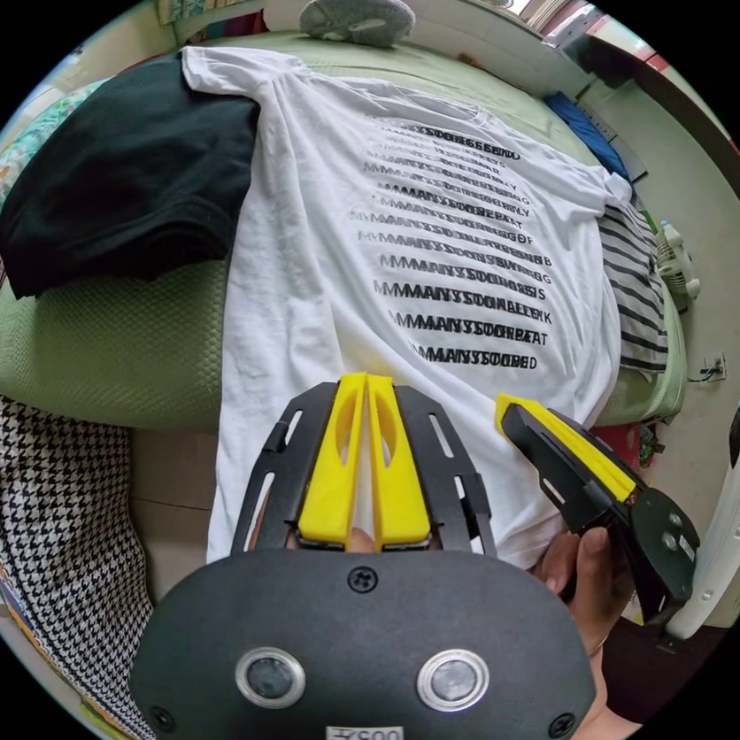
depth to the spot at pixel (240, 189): 180 mm.
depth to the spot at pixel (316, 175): 245 mm.
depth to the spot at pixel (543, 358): 282 mm.
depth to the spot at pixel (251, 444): 214 mm.
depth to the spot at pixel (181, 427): 257 mm.
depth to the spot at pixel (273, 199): 230 mm.
